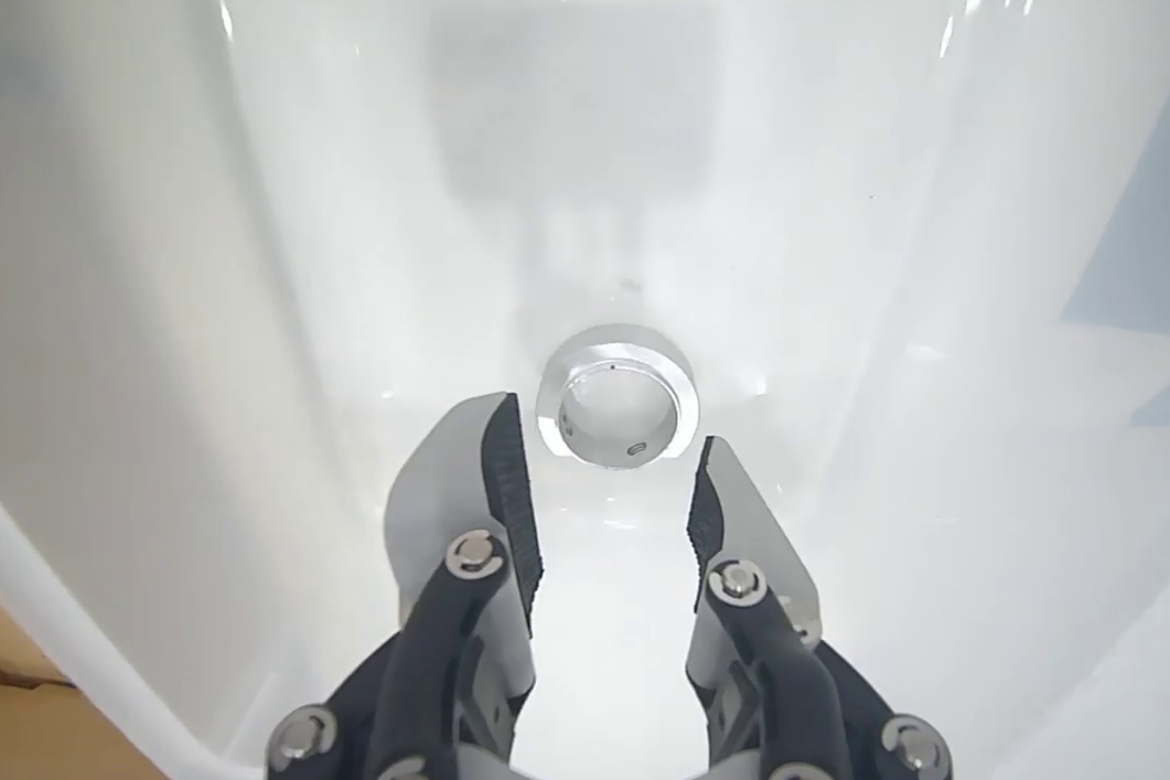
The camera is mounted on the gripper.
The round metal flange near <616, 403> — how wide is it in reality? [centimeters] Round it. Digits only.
5
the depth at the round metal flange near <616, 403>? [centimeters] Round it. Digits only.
16
